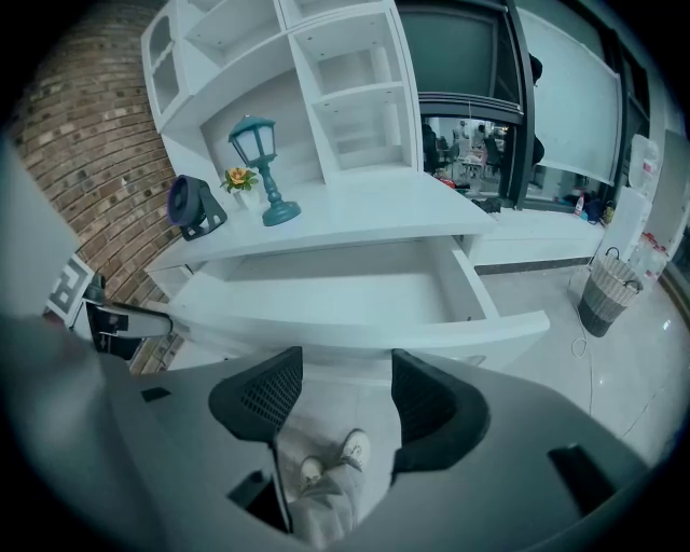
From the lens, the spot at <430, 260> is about 29.9 centimetres away.
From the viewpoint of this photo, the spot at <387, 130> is 56.6 centimetres away.
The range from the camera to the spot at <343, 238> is 19.3 centimetres.
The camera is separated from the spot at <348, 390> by 65.8 centimetres.
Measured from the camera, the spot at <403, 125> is 39.3 centimetres away.
